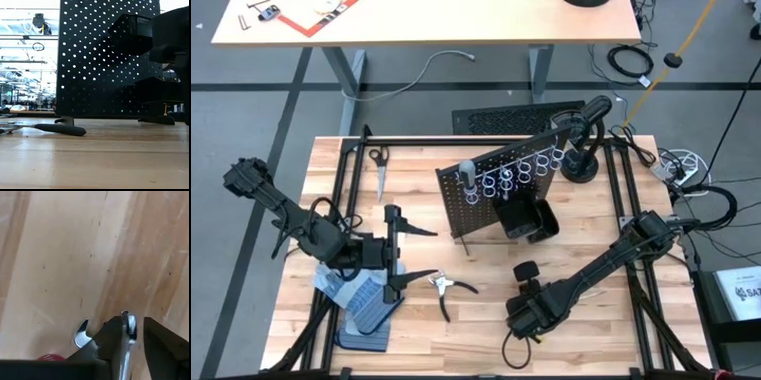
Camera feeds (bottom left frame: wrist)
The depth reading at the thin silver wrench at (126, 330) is 11 centimetres.
